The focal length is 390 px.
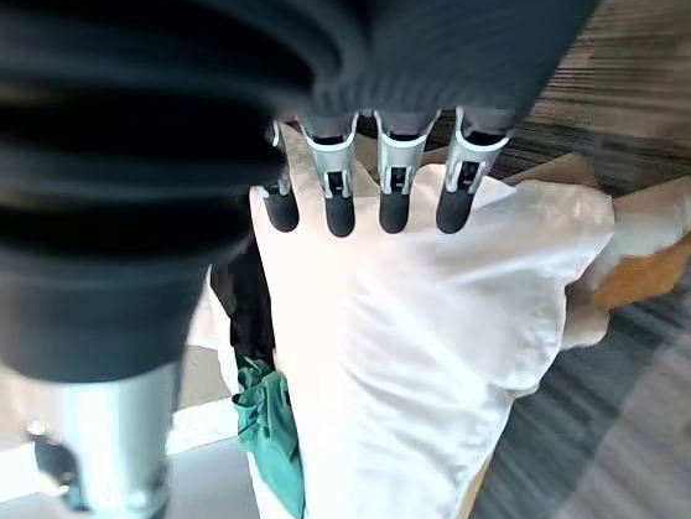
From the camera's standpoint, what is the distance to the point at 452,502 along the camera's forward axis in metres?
0.60

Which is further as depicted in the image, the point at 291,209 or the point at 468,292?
the point at 468,292

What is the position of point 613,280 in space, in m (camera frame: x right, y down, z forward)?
(0.377, 0.031, 0.555)

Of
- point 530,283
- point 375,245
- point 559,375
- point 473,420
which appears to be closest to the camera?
point 375,245

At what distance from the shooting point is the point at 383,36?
67 mm

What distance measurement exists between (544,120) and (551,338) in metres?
0.59

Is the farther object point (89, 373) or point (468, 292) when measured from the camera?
point (468, 292)

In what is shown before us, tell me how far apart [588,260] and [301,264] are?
0.32 metres

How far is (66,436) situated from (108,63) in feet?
0.24

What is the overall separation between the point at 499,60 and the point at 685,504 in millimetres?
920

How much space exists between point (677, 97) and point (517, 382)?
1.782 feet

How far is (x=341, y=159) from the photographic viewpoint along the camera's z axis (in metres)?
0.14

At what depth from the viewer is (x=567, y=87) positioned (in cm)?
80.3

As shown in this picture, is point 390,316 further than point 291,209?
Yes

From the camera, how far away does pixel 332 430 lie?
473 mm

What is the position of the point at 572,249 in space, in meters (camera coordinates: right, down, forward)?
(0.238, -0.009, 0.415)

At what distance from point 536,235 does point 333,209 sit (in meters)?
0.30

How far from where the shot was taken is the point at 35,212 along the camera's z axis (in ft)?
0.19

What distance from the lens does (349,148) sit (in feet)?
0.45

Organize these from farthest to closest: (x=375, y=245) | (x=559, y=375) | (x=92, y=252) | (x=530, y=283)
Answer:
1. (x=559, y=375)
2. (x=530, y=283)
3. (x=375, y=245)
4. (x=92, y=252)

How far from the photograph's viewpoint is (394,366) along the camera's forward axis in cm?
41.9

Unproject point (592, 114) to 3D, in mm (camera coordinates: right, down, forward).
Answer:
(459, -267, 760)

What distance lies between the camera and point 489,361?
413 millimetres
